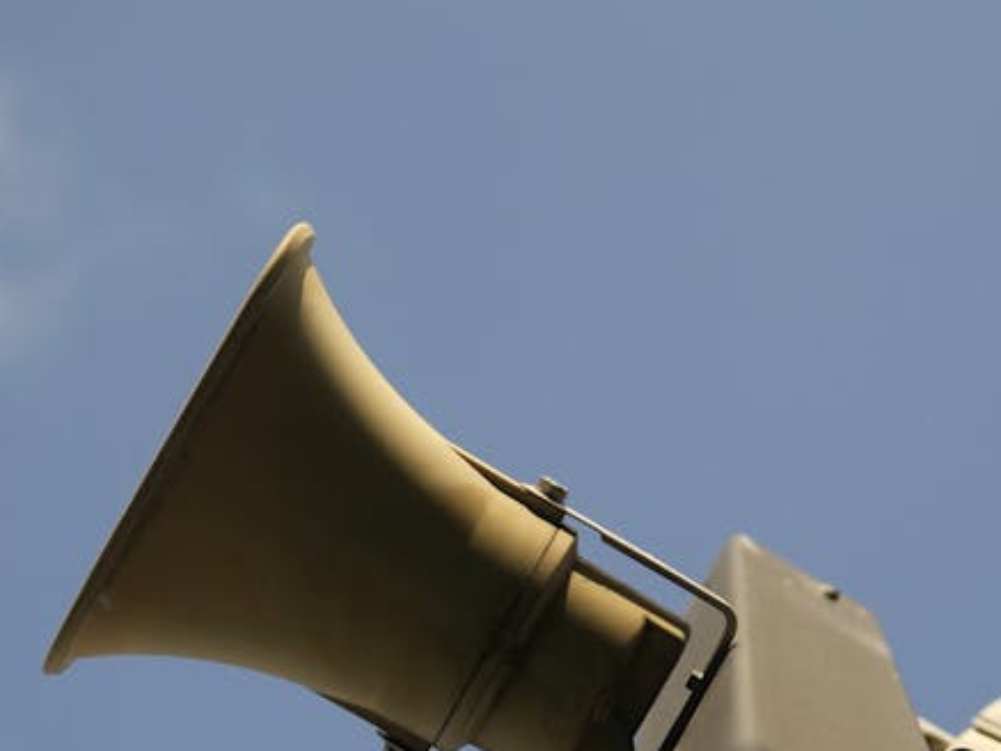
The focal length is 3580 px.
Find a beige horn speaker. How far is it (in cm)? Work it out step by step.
Location: (369, 559)
Endpoints: (168, 438), (642, 717)
Size in the image = sqrt((642 - 168)**2 + (717 - 438)**2) = 550 px
True size ~ 30.4 cm
Depth = focal length * true size / size in the image = 3580 * 30.4 / 550 = 197.9 cm
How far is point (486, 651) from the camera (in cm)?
198.2
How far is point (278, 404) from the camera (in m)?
1.943
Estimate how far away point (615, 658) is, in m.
1.977
